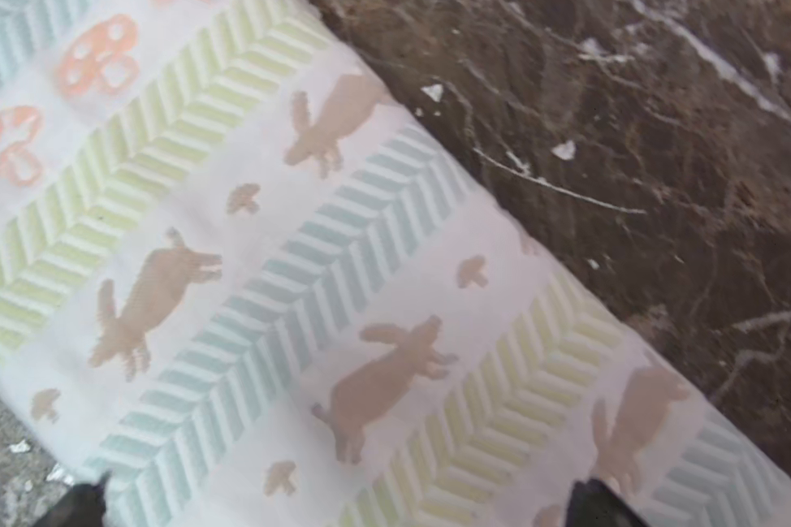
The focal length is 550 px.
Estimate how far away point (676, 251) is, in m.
0.199
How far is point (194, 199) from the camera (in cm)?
16.4
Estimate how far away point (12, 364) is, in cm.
15.7
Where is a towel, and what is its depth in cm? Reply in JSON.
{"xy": [66, 114], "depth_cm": 16.9}
